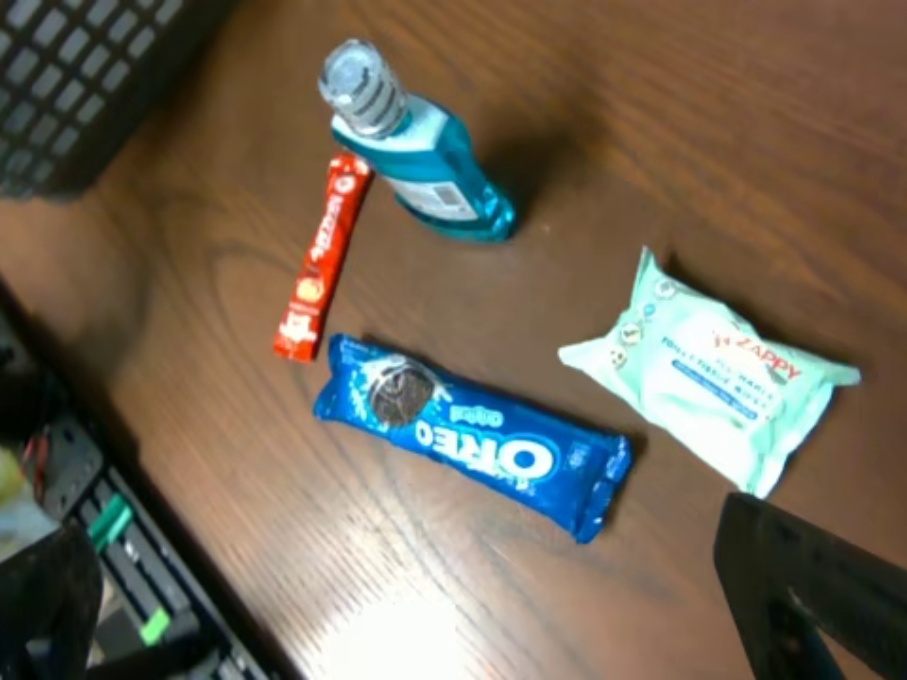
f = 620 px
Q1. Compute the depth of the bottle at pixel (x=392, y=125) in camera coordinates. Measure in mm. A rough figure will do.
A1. approx. 284 mm

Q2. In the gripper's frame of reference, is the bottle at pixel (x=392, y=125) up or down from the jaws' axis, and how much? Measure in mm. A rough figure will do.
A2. up by 43 mm

